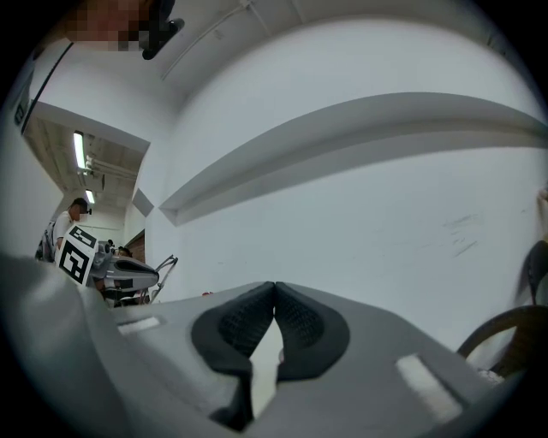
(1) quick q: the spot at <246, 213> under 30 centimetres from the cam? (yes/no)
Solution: No
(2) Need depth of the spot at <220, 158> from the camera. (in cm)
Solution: Roughly 50.6 centimetres
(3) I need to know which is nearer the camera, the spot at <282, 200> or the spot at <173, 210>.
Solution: The spot at <282, 200>
